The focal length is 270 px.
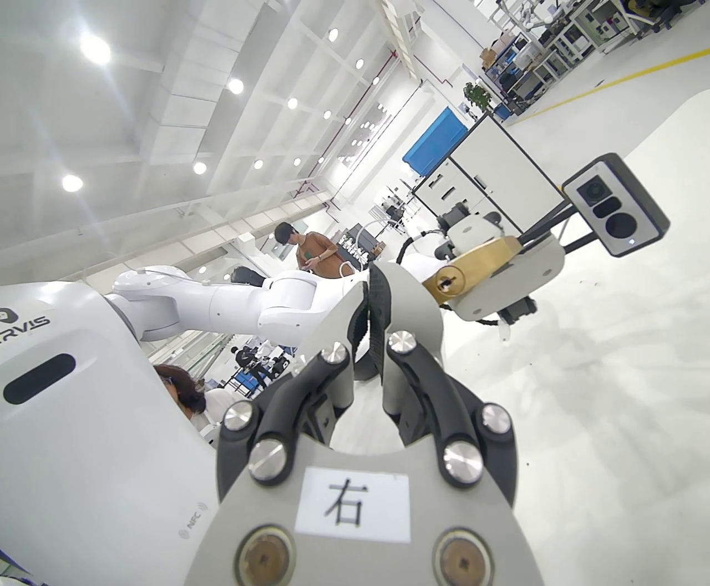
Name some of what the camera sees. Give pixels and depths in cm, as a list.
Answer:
- brass lock [471,267]: 12.0 cm
- keyhole [444,284]: 12.9 cm

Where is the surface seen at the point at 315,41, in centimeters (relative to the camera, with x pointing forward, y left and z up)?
(382.6, 55.6, 352.0)

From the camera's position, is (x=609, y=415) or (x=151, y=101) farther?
(x=151, y=101)

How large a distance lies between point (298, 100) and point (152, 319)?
5263 mm

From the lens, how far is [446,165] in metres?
1.960

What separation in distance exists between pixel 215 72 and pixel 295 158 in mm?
2850

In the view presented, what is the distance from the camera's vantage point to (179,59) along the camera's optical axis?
2610 millimetres

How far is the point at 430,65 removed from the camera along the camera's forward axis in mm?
5441

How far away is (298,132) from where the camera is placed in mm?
5262

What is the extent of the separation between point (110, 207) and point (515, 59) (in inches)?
260.52

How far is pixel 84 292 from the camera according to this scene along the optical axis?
347mm

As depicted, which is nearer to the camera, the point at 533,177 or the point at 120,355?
the point at 120,355

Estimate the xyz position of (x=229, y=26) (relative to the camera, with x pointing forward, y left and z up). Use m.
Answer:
(2.739, 1.358, 2.754)

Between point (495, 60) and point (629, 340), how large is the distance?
6.301 meters

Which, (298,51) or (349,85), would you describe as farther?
(349,85)

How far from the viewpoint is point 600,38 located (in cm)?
332.4

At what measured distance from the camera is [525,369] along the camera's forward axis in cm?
31.4

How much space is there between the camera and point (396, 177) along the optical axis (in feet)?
19.110
